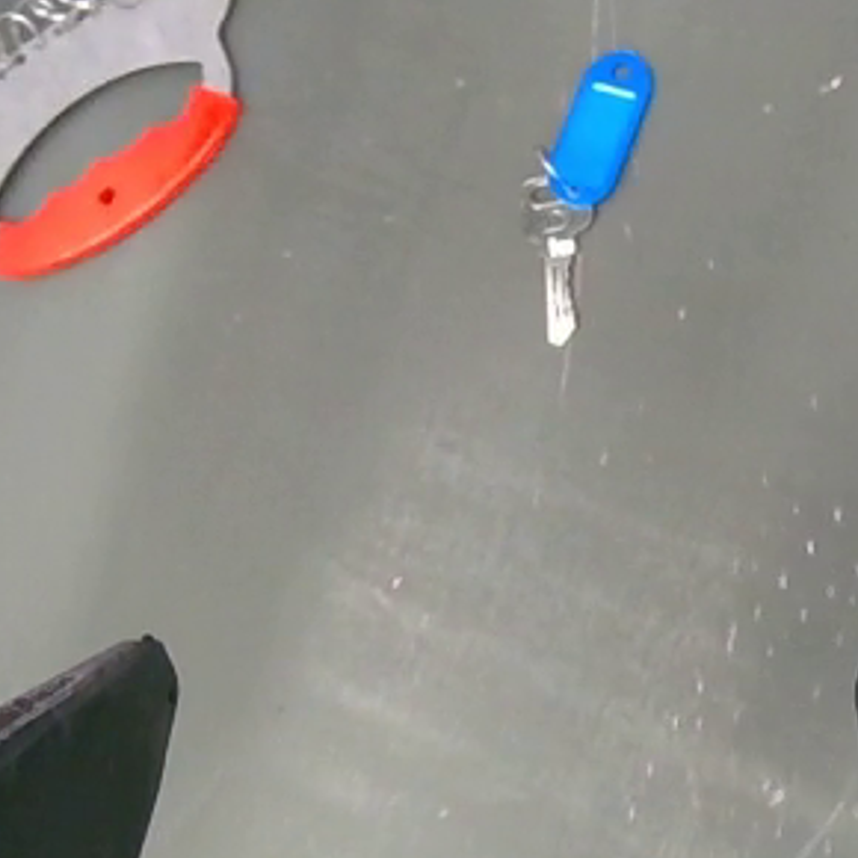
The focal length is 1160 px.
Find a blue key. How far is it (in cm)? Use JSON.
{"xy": [587, 161], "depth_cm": 35.3}
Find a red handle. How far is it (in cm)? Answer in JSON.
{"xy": [140, 181], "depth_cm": 40.9}
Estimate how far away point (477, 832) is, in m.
0.355
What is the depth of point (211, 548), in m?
0.395
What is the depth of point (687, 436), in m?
0.340
